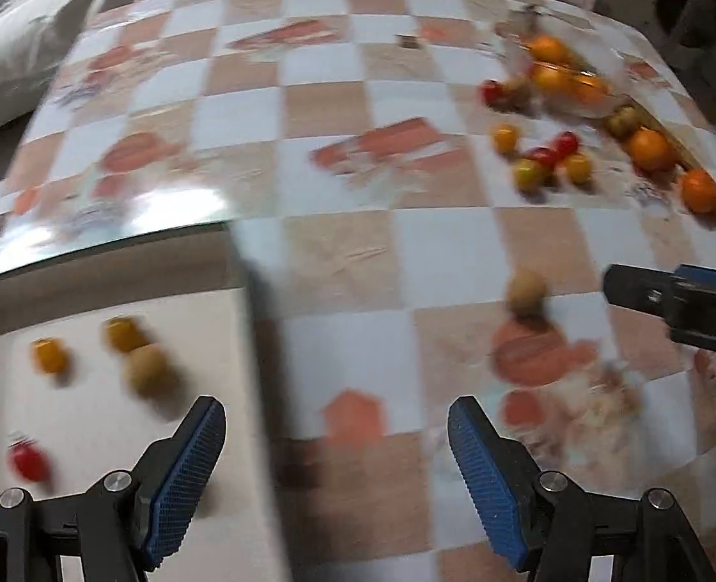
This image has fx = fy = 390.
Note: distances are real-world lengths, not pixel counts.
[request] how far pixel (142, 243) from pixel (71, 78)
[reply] 12in
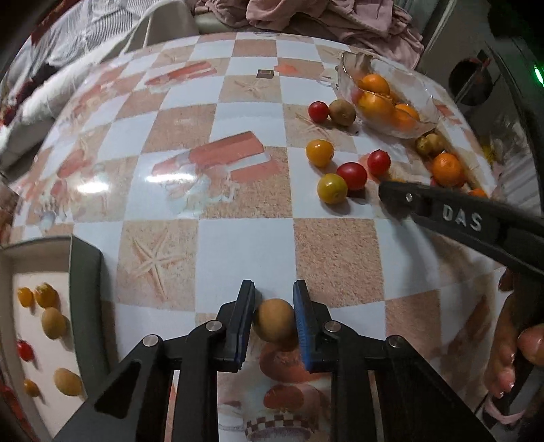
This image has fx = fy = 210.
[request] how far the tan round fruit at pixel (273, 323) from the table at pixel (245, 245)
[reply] 2in
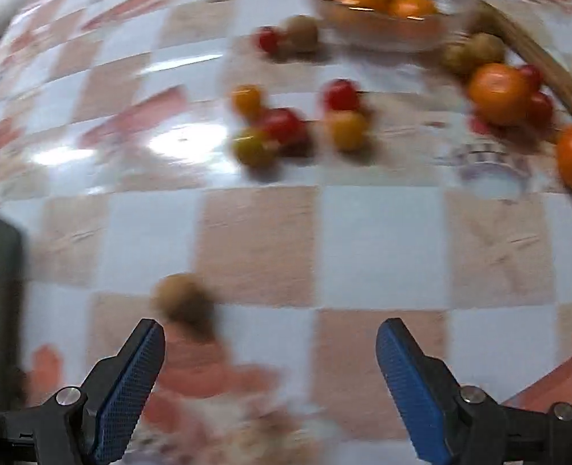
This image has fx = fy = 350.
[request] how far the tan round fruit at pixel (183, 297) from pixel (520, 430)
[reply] 6in
